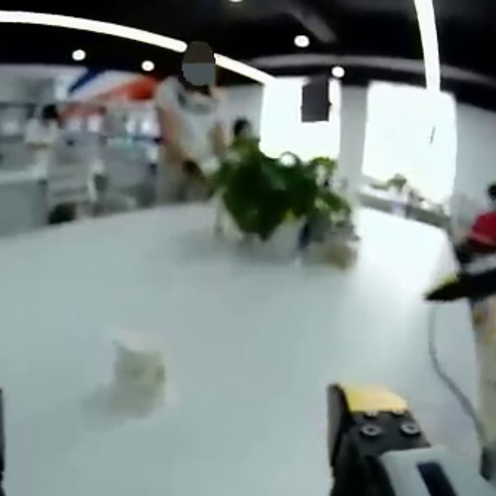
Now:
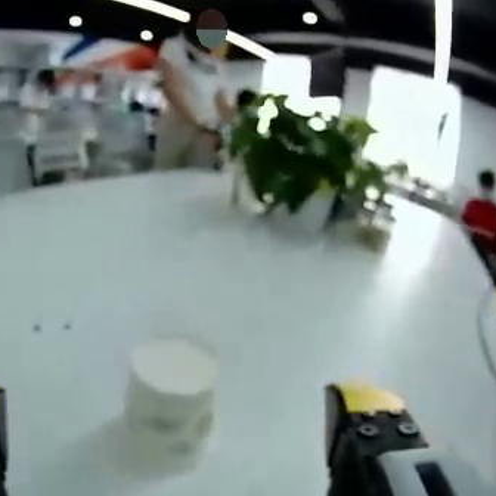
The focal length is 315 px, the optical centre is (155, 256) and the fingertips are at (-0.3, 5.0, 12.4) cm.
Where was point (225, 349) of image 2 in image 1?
[203, 364]
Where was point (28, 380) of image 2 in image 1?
[31, 391]
